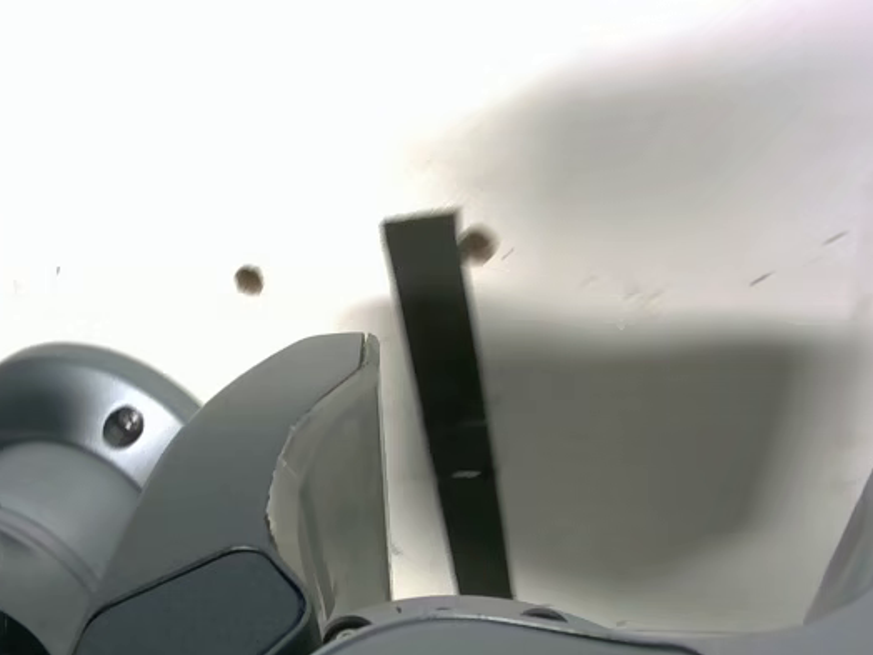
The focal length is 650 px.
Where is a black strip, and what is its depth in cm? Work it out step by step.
Location: (445, 424)
Endpoints: (422, 412), (484, 403)
Size in pixels = √((484 − 422)² + (412 − 403)²) = 63 px
Actual size ≈ 1.9 cm
Distance = focal length × actual size ÷ size in pixels = 650 × 1.9 ÷ 63 = 19.6 cm
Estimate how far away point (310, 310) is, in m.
0.185
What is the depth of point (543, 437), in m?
0.190
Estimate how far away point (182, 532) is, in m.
0.078
